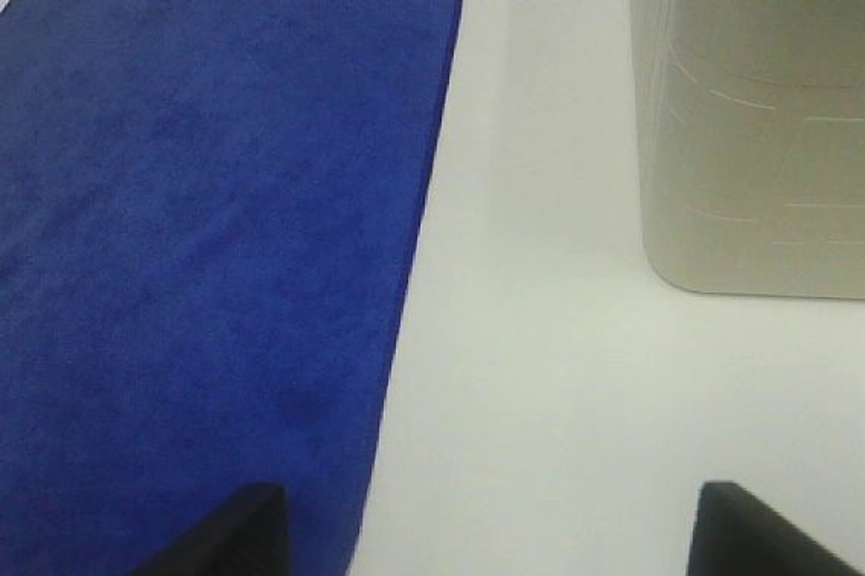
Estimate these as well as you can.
Distance the end effector must still advance to draw level with the royal-blue towel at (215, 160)?
14.4 in
How much do I need to move up or down, in my own frame, to center the gripper on the royal-blue towel?
0.3 in up
Relative to my fingertips, how far to the side is the royal-blue towel?
6.1 in to the left
